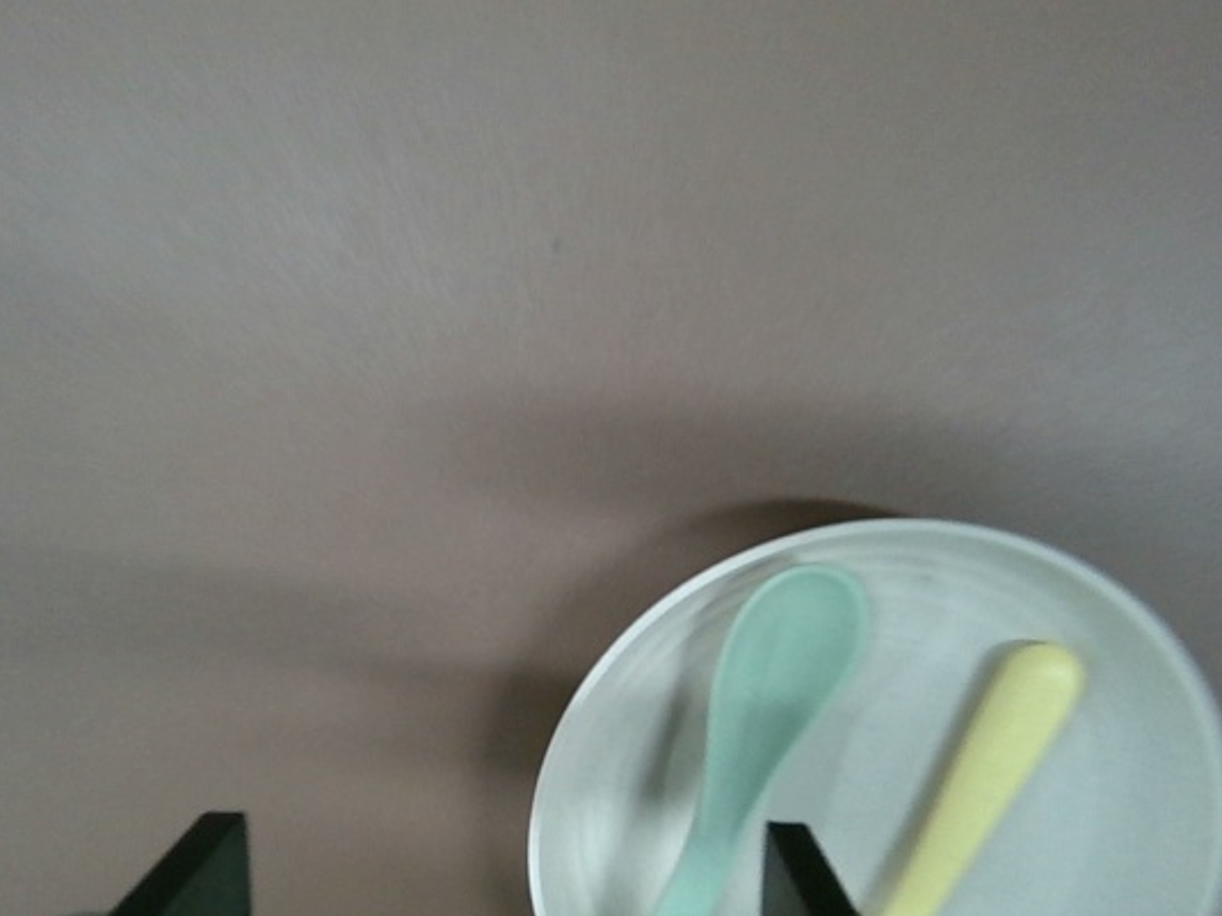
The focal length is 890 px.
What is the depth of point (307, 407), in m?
0.247
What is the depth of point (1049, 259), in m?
0.238
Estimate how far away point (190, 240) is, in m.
0.237
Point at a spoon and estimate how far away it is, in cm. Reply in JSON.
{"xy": [1028, 697], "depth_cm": 25.6}
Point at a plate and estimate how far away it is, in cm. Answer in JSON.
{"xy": [1099, 882], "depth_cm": 27.4}
